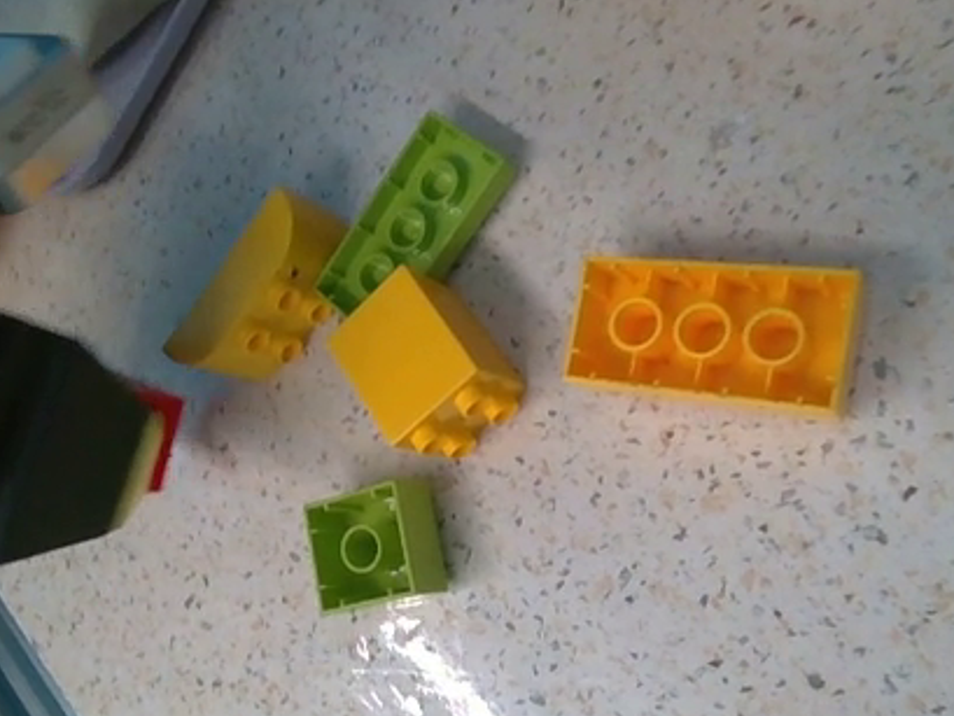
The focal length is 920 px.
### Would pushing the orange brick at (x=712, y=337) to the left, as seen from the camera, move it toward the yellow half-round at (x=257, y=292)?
yes

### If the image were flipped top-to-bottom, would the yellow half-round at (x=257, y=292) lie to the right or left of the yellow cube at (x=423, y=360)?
left

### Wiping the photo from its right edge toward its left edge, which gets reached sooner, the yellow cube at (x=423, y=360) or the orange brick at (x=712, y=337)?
the orange brick

